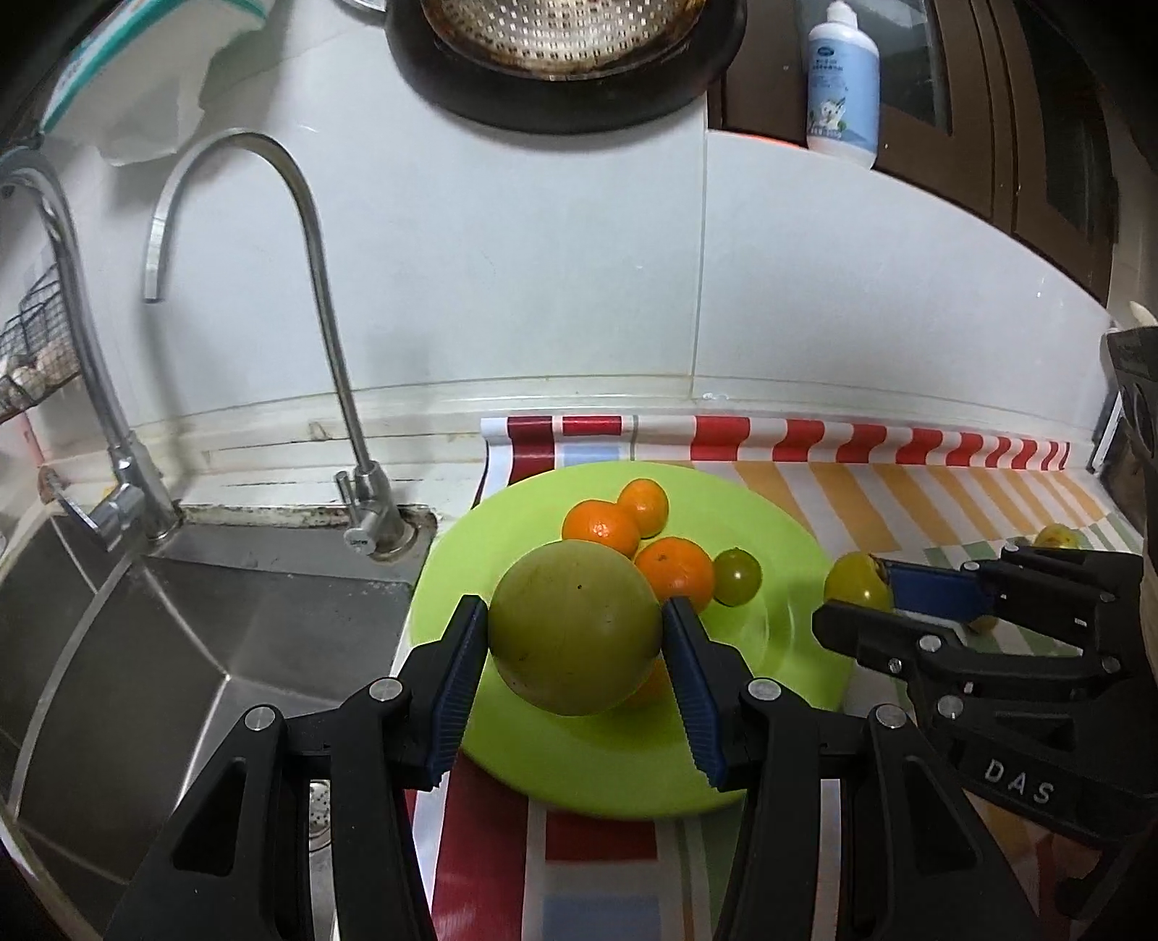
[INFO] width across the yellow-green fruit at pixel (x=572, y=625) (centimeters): 4
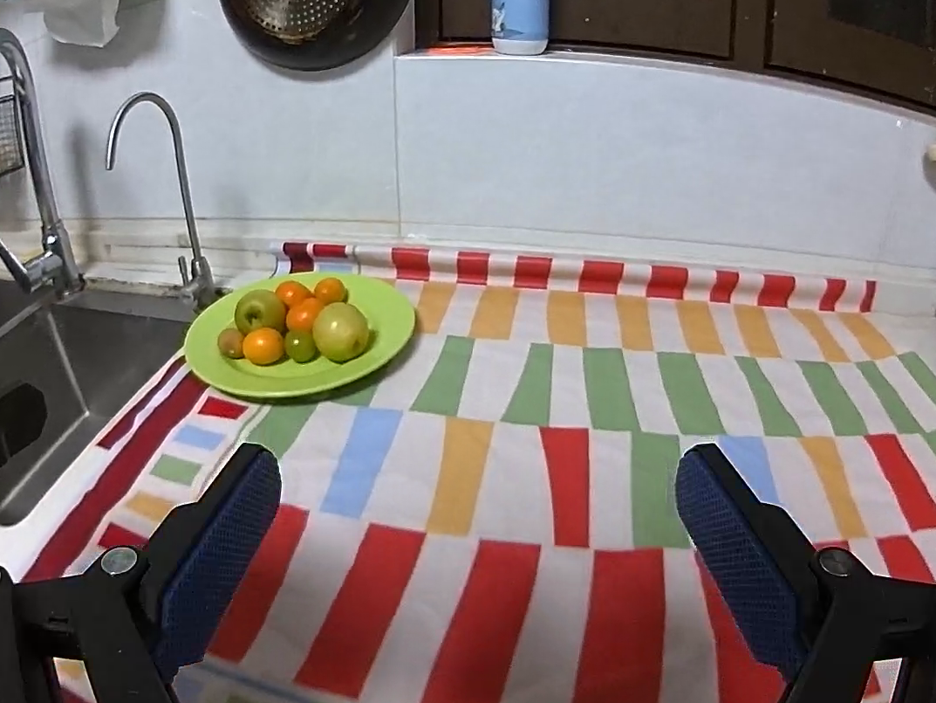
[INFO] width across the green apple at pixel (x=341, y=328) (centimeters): 5
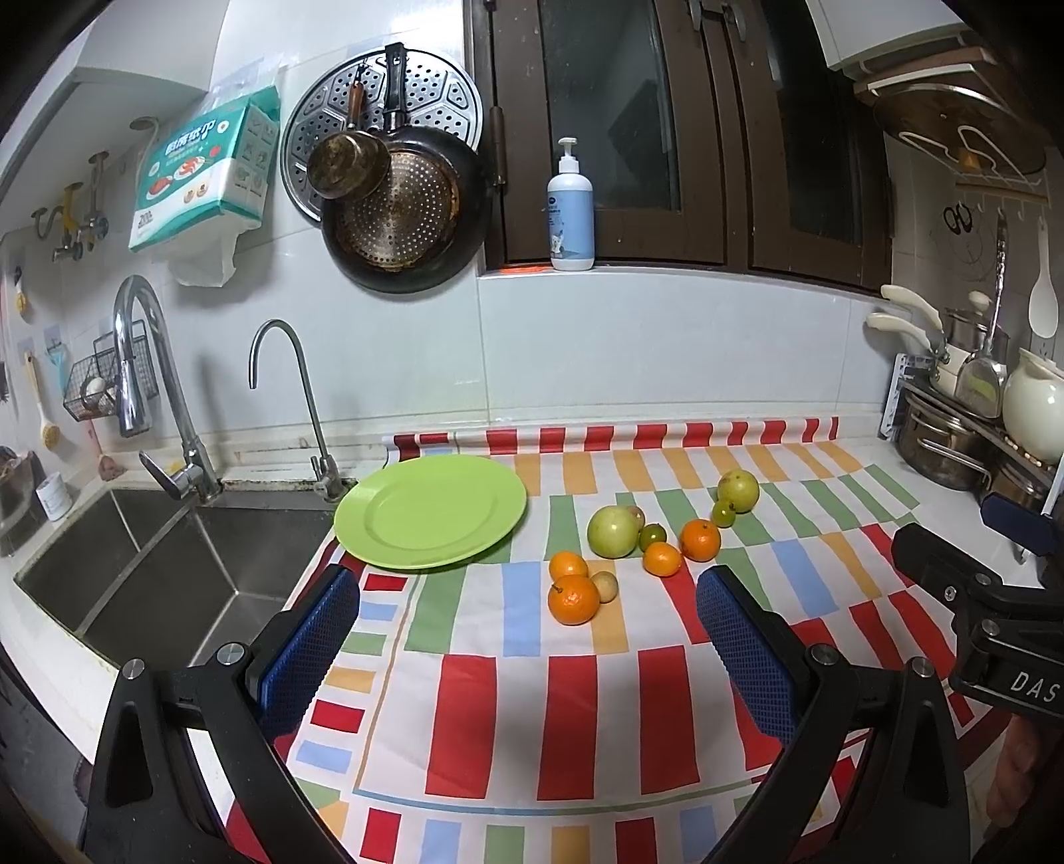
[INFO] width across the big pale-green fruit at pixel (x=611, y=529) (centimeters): 5
